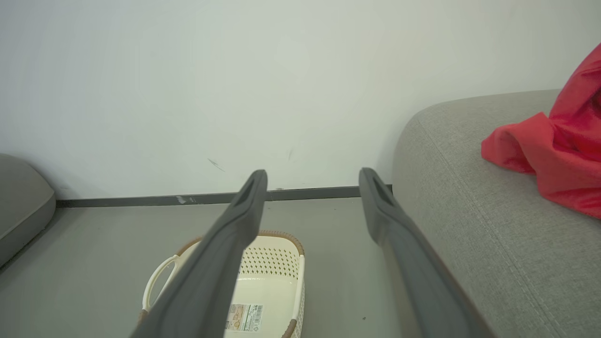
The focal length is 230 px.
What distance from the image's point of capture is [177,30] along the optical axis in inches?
19.51

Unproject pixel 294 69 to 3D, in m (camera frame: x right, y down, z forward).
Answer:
(-0.014, -0.218, 0.516)

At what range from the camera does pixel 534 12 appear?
39.3cm

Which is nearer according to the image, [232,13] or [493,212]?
[493,212]

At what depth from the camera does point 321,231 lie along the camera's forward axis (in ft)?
2.15

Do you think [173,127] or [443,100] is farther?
[173,127]

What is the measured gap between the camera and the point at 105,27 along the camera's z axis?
0.51 metres

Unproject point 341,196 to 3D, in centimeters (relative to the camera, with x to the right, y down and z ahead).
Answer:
(12.7, 9.3, 73.5)

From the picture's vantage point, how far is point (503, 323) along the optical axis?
19.5cm

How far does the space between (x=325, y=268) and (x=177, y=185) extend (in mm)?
569

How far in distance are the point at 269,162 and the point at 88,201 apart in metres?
0.82

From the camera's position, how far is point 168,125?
0.65 metres

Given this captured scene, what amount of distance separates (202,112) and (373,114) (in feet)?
1.43

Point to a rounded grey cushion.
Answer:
(20,197)

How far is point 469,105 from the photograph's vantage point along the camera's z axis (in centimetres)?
40.7

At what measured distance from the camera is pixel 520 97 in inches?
15.54

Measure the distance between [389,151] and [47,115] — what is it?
1.03 meters

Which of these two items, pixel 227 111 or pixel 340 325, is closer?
pixel 340 325
